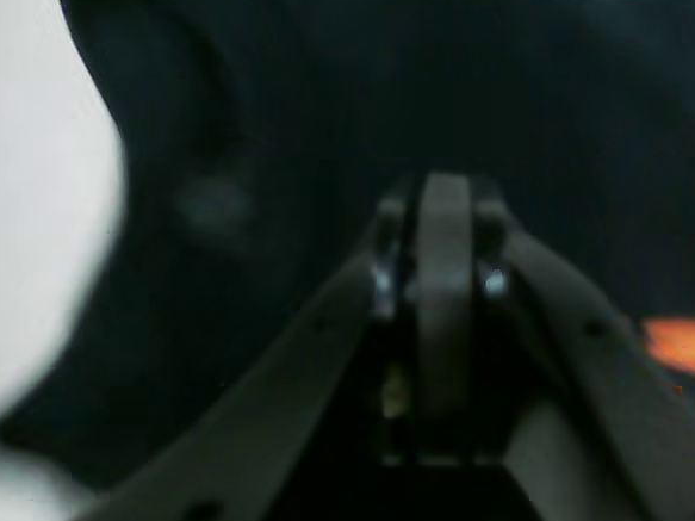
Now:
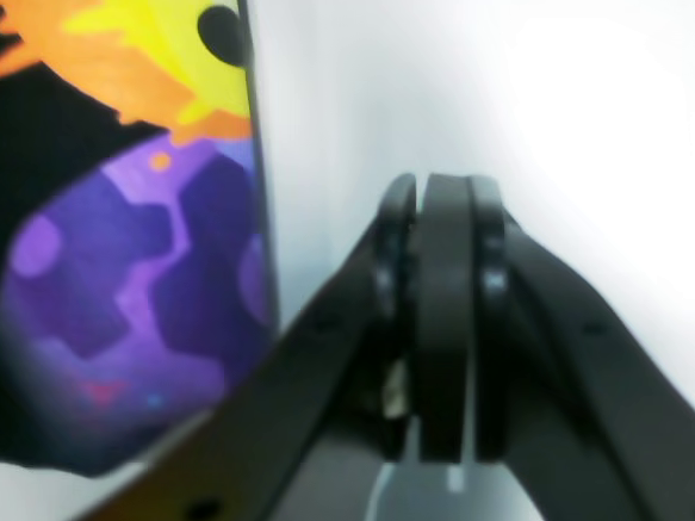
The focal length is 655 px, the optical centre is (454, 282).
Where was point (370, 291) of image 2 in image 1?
on the gripper
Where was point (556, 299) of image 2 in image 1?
on the gripper
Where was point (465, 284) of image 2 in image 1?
on the gripper
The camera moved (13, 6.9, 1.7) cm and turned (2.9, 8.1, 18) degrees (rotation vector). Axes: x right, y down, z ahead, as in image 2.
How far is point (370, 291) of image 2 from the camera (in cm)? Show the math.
Match in image 1: it moves with the camera, so can't triangulate
Depth: about 9.1 cm
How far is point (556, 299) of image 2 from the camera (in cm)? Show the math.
Match in image 1: it moves with the camera, so can't triangulate
Depth: about 8.9 cm
